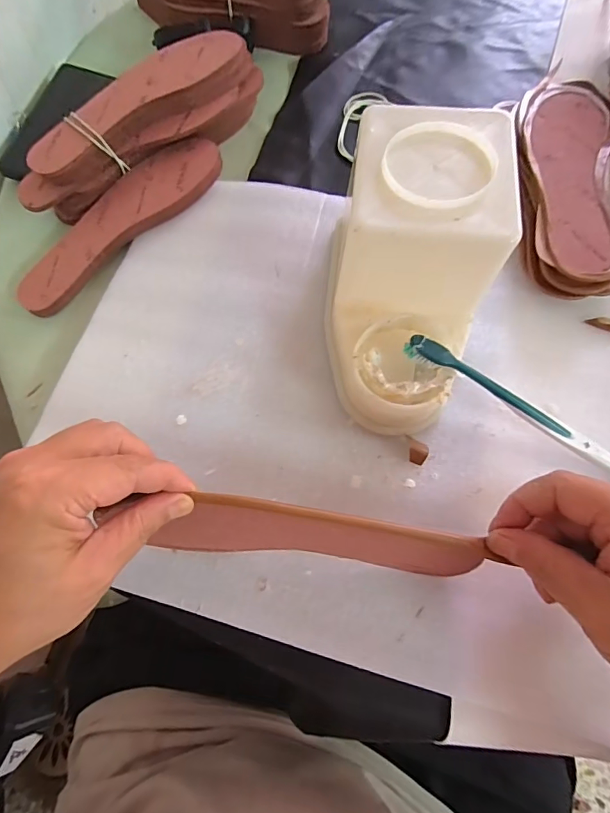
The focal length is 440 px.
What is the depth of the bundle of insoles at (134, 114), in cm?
43.4
